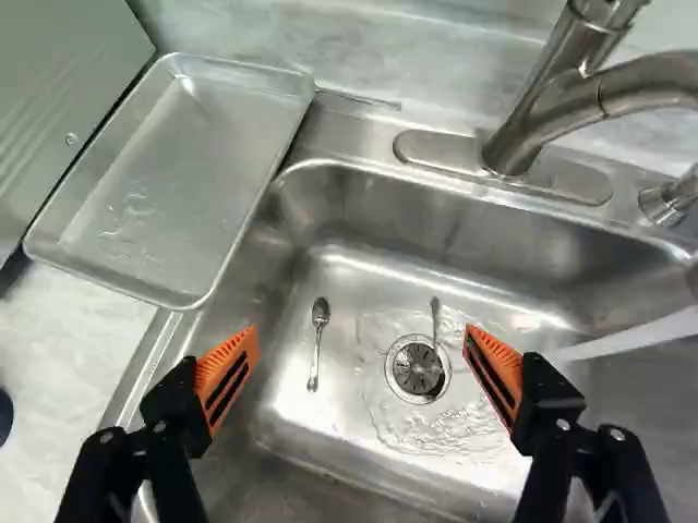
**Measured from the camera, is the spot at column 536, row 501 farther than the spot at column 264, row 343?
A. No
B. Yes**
A

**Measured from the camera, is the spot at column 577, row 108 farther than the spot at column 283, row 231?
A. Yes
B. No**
B

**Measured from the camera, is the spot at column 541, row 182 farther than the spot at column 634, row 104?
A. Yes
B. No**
A

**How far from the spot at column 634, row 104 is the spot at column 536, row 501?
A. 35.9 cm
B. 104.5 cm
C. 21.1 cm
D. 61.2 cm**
C

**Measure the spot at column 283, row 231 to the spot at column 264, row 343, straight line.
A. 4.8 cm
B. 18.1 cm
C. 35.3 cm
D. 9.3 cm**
B

